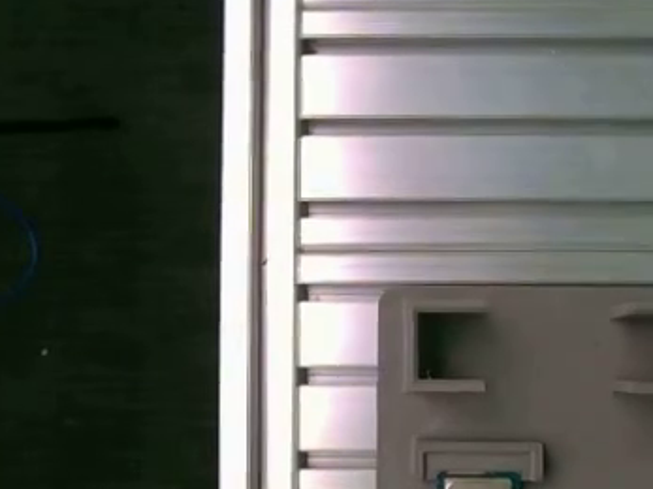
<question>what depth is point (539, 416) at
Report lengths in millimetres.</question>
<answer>332</answer>
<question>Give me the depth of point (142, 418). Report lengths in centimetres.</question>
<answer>124.4</answer>
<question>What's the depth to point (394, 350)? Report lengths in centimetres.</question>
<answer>34.6</answer>
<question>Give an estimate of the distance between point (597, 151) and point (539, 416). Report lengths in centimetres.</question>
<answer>13.1</answer>
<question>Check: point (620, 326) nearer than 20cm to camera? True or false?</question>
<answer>false</answer>
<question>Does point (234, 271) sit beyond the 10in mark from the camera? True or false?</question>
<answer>true</answer>
